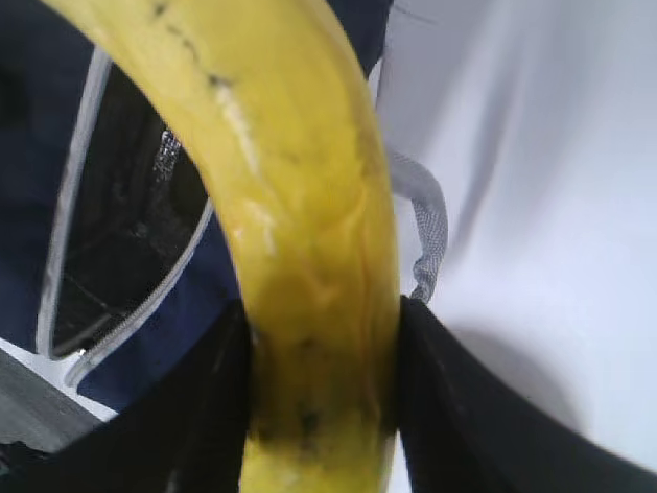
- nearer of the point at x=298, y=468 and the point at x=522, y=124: The point at x=298, y=468.
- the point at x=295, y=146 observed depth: 8.4 centimeters.
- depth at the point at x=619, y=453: 30.8 centimeters.
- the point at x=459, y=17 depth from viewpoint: 32.5 centimeters.
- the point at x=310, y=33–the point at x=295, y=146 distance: 1.8 centimeters.
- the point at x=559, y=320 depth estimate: 31.5 centimeters.
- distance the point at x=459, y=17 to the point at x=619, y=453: 28.3 centimeters.
